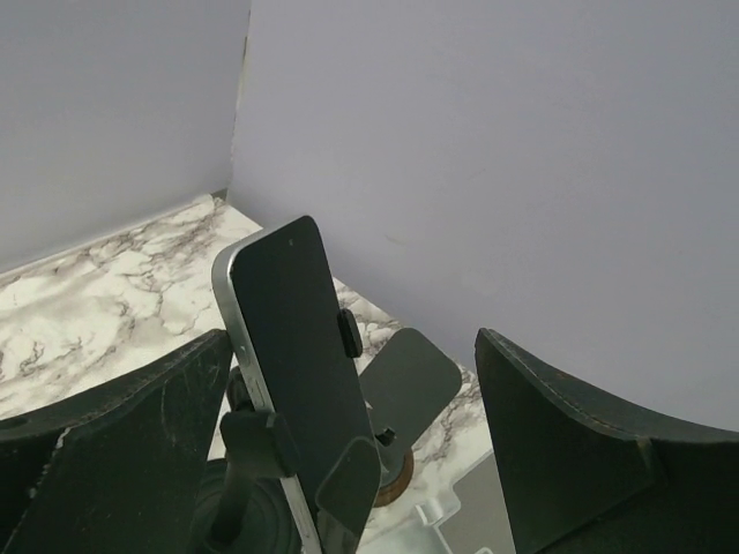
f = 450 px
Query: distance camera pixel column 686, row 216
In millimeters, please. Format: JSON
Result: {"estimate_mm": 384}
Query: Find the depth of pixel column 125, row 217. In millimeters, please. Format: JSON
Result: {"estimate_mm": 528}
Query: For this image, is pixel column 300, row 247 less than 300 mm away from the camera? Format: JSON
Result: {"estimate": true}
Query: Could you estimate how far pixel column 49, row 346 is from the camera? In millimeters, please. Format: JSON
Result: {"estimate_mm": 389}
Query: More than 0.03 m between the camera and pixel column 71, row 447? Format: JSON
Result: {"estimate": true}
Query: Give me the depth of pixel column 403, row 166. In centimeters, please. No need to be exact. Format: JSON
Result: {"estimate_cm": 50}
